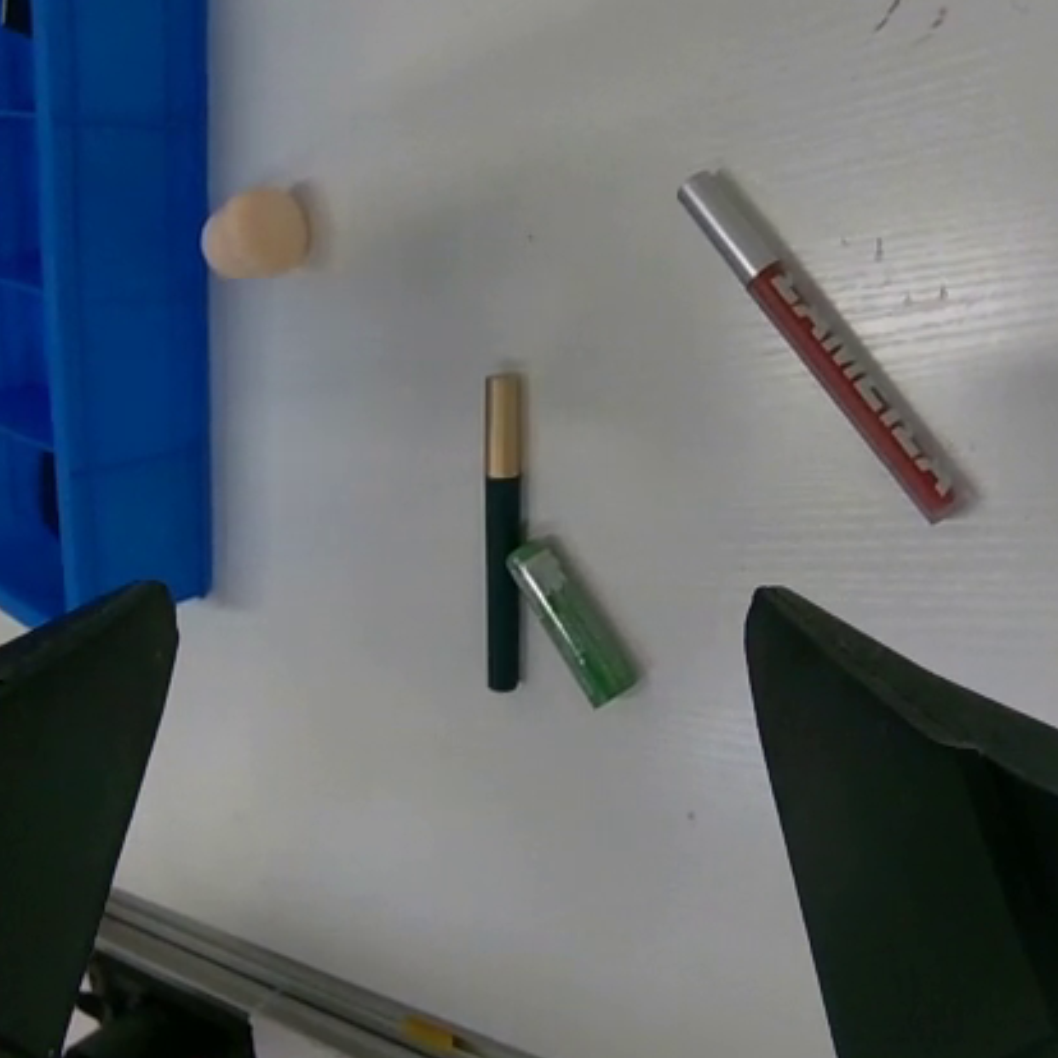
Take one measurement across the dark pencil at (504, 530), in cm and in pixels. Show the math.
Actual span ~ 13.1 cm
Edge pixels: (504, 374), (504, 691)
Apparent span = 691 - 374 = 317 px
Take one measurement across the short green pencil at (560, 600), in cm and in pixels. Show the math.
Actual span ~ 6.7 cm
Edge pixels: (525, 544), (619, 693)
Apparent span = sqrt((619 - 525)**2 + (693 - 544)**2) = 176 px
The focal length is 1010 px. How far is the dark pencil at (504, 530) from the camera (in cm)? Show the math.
Distance = focal length * actual span / apparent span = 1010 * 13.1 / 317 = 41.7 cm
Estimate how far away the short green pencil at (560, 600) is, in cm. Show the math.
Distance = focal length * actual span / apparent span = 1010 * 6.7 / 176 = 38.4 cm
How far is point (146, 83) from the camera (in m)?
0.451
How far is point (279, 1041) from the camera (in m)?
0.581
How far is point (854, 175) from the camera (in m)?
0.300
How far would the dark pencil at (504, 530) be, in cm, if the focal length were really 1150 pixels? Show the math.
Distance = focal length * actual span / apparent span = 1150 * 13.1 / 317 = 47.5 cm
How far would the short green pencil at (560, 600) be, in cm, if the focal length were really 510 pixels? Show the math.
Distance = focal length * actual span / apparent span = 510 * 6.7 / 176 = 19.4 cm
